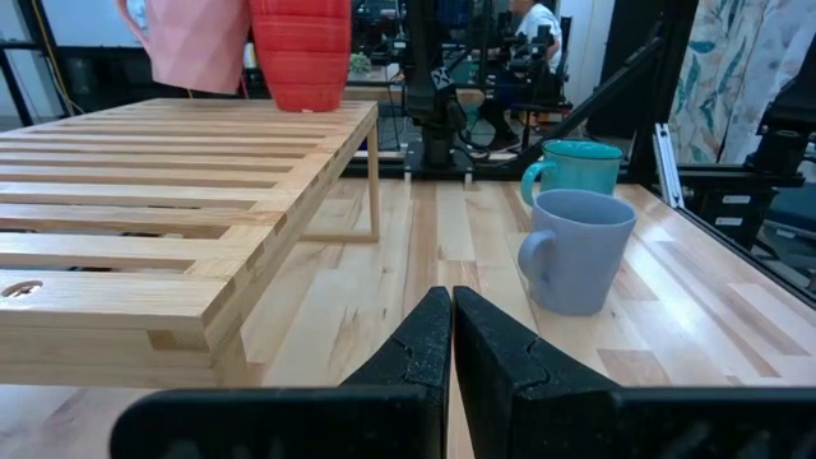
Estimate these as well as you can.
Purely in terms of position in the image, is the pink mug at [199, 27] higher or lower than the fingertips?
Higher.

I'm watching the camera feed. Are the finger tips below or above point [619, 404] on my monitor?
Above.

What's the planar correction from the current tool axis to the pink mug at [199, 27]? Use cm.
21.9 cm left and 10.9 cm up.

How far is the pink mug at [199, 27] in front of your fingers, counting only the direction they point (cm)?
34.7 cm.

